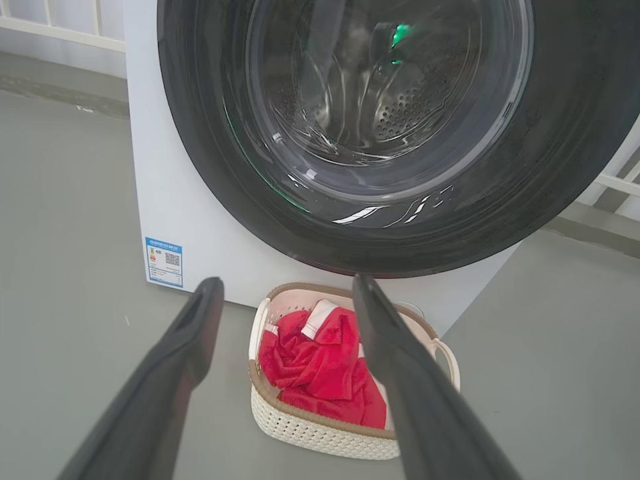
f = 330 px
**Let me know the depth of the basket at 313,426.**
40.7 centimetres

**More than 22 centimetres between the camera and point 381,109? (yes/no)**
yes

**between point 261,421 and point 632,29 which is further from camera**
point 261,421

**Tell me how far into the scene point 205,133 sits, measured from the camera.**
41.1 centimetres

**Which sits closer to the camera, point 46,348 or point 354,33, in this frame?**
point 354,33

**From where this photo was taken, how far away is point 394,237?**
47.7 centimetres

